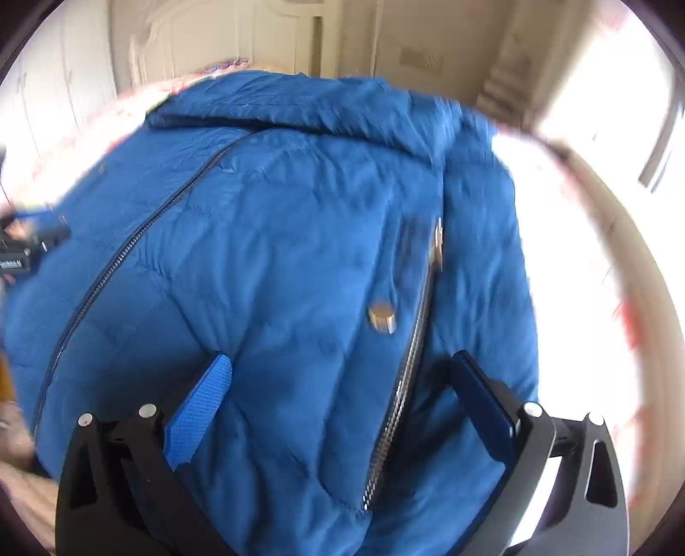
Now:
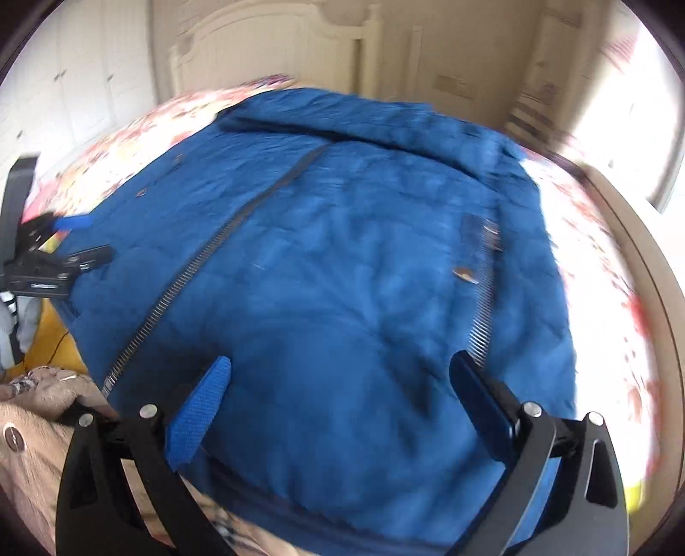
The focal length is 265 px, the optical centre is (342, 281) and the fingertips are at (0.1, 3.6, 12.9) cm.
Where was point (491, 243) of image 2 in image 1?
[430, 252]
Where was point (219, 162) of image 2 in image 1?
[130, 173]
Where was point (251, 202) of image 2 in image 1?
[138, 230]
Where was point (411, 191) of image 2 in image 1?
[332, 189]
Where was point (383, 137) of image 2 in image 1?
[311, 120]
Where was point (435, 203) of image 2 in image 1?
[361, 203]
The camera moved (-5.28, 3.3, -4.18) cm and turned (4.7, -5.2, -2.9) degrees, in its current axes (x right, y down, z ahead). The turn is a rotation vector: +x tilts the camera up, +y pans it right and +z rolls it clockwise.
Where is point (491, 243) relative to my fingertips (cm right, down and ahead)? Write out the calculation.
Match in image 1: (430, 252)
Lens distortion: too large to triangulate
Depth: about 18.5 cm
Right of the camera: about 11.9 cm
Down from the camera: about -3.1 cm
From the fingertips = (right, down, depth) - fingertips = (11.9, -3.1, 18.5) - (0.1, 3.6, 12.9) = (11.8, -6.7, 5.6) cm
Would the fingertips close on that exact spot? no
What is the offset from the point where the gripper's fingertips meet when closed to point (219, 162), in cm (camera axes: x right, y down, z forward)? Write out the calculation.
Match in image 1: (130, 173)
Lens distortion: too large to triangulate
Depth: about 25.5 cm
Right of the camera: about -13.9 cm
Down from the camera: about -13.5 cm
From the fingertips = (right, down, depth) - fingertips = (-13.9, -13.5, 25.5) - (0.1, 3.6, 12.9) = (-14.0, -17.1, 12.6) cm
Would the fingertips close on that exact spot? no
